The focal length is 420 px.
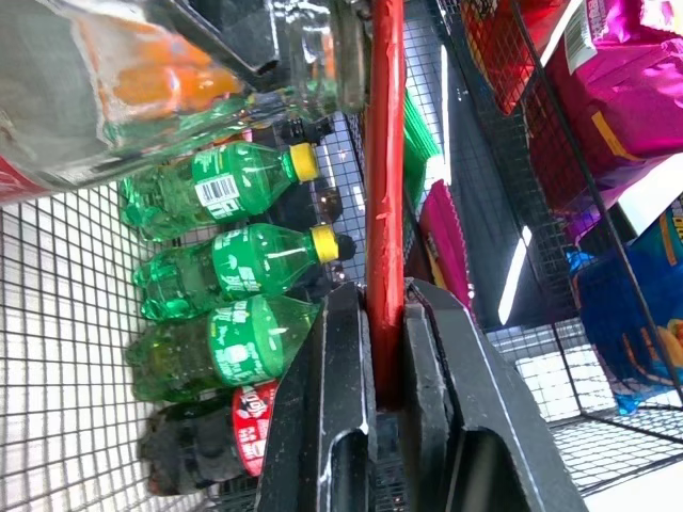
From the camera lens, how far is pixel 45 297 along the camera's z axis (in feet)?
0.742

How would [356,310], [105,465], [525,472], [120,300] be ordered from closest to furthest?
[525,472] → [356,310] → [105,465] → [120,300]

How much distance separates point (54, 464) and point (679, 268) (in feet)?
1.150

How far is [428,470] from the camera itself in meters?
0.061

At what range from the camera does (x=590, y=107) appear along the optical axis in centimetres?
26.6

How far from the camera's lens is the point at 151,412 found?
0.306m

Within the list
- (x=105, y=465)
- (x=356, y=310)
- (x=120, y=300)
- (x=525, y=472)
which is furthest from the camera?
(x=120, y=300)

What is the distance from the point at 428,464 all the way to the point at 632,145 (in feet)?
0.881

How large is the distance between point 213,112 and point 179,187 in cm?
24.6

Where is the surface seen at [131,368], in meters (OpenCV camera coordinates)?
(-0.142, 0.078, 0.292)

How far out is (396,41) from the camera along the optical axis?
77 millimetres

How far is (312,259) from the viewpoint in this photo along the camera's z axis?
0.337 metres

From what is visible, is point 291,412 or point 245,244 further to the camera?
point 245,244

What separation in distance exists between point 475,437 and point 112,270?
0.304 meters

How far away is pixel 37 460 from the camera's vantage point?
0.196 meters

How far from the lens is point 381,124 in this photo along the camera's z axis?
77 mm

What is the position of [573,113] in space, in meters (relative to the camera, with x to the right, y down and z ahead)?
(0.163, -0.097, 0.283)

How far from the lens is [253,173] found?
0.327m

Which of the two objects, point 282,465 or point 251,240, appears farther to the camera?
point 251,240

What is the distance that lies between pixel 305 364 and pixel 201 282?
10.30 inches

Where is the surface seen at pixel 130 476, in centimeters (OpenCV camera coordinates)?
(-13.0, 14.0, 26.5)

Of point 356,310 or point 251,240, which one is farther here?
point 251,240

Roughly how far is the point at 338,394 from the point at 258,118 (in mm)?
68
